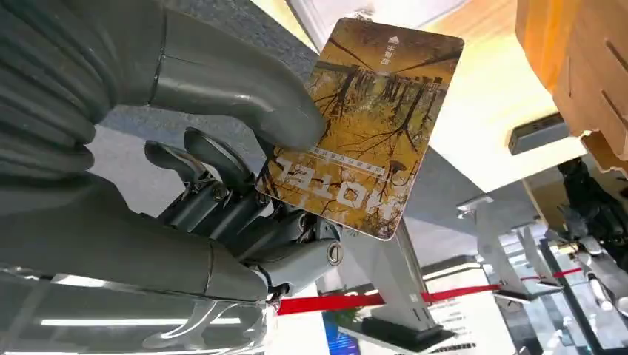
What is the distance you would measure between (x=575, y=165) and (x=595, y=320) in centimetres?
649.7

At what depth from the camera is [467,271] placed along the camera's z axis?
6.799 meters

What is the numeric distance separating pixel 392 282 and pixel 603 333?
742.7 centimetres

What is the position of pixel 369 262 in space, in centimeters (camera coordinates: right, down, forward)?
(23.4, 35.1, 135.7)

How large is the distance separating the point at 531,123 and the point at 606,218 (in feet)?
5.698

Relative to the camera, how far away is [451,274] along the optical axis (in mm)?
6859

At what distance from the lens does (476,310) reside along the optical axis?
6.577 m

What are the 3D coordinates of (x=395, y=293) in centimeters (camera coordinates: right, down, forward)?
(32.1, 44.8, 126.4)

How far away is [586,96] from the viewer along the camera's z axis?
7.03 inches

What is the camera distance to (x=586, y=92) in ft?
0.581

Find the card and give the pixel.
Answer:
(362, 126)

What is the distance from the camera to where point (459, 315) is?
6.700 meters

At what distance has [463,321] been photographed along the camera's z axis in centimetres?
663.1

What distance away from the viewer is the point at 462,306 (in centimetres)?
671.2
